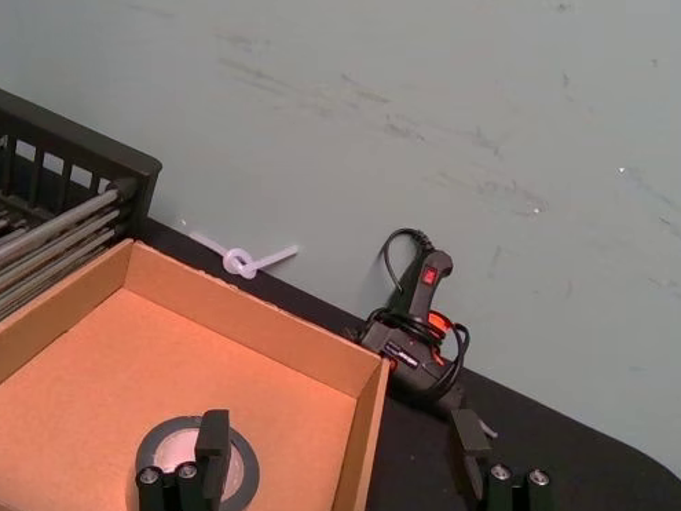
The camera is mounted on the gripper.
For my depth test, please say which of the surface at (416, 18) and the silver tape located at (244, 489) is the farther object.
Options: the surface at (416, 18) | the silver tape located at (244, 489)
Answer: the surface at (416, 18)
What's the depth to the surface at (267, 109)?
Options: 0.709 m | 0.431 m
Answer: 0.431 m
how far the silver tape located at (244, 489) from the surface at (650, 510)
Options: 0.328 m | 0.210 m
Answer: 0.328 m
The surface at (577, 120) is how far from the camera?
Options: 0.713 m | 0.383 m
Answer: 0.383 m
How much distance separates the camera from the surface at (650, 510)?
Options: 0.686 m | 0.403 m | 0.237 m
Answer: 0.403 m
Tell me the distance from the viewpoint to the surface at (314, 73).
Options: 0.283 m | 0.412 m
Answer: 0.412 m
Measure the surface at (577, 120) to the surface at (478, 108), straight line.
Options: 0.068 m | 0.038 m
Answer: 0.068 m
